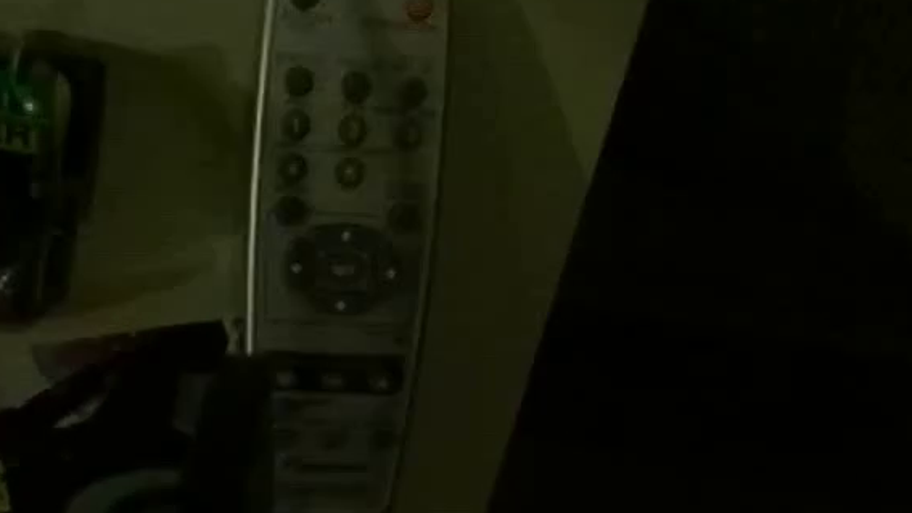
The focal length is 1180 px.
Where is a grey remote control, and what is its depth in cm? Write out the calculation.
Location: (348, 140)
Edge pixels: (252, 225), (432, 238)
Apparent span = √((432 - 252)² + (238 - 225)²) = 180 px
Physical span ≈ 4.5 cm
Depth = focal length · physical span / apparent span = 1180 · 4.5 / 180 = 29.5 cm
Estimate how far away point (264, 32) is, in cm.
28.5
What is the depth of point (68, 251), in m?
0.320
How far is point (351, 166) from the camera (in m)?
0.290
